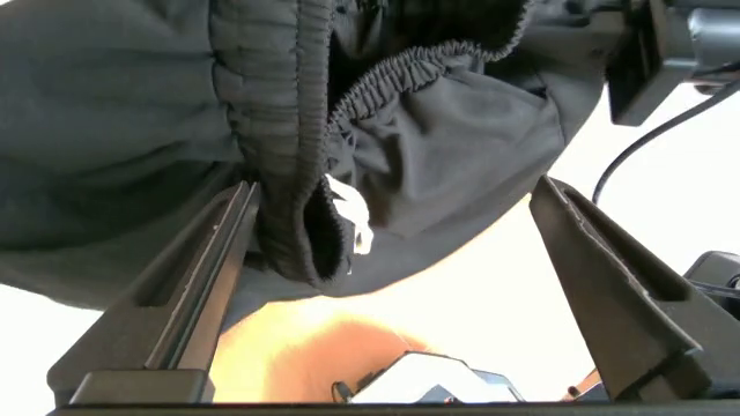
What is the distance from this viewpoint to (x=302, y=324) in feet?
3.559

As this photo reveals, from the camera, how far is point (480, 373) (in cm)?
102.6

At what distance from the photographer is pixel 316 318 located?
109.4 cm

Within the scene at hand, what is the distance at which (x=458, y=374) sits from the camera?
1.020m

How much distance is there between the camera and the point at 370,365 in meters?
1.084

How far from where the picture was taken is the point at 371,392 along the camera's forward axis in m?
0.951

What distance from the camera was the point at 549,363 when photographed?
46.25 inches

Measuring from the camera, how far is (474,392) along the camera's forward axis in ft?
3.332

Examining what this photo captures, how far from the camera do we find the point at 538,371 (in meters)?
1.159
